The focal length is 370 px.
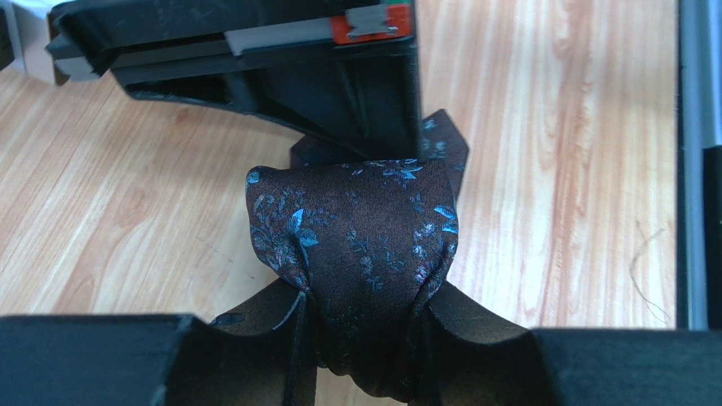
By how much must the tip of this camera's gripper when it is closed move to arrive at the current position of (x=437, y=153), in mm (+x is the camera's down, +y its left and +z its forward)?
(-43, -33, 17)

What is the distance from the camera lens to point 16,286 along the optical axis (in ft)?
0.486

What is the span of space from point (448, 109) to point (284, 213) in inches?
5.37

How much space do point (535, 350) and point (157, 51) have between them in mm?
120

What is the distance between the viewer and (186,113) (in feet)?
0.586

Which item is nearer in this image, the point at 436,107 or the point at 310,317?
the point at 310,317

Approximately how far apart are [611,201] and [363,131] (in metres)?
0.143

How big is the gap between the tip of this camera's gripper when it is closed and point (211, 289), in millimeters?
68

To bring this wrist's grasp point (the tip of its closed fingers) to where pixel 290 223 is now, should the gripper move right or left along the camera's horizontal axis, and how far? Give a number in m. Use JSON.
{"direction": "left", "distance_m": 0.017}

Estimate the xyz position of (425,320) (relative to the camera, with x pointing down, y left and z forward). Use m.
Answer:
(0.026, -0.013, 0.082)

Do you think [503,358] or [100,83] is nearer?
[503,358]

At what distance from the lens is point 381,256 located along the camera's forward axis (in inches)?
3.28

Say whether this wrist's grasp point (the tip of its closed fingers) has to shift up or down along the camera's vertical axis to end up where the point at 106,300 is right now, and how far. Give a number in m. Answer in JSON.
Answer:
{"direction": "down", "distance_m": 0.020}

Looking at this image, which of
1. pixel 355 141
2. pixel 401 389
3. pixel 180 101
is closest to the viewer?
pixel 401 389

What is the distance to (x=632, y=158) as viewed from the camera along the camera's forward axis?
202mm

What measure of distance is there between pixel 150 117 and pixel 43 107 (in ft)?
0.159

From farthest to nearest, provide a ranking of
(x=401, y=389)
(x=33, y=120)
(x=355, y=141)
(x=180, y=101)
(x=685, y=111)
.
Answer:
(x=685, y=111)
(x=33, y=120)
(x=355, y=141)
(x=180, y=101)
(x=401, y=389)

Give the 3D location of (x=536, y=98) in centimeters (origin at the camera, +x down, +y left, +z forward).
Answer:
(-6.1, -9.7, 20.6)

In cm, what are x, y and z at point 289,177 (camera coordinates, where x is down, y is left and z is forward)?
(-0.8, 2.0, 9.6)

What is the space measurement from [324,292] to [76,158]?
15.3 centimetres

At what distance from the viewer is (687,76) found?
0.742 feet

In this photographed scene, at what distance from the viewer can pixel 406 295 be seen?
0.270 feet

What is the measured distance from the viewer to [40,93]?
0.567 feet

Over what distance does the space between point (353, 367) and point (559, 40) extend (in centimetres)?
22.7

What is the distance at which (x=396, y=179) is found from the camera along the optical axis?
0.297ft

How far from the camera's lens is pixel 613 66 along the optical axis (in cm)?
22.0

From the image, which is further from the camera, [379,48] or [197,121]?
[197,121]
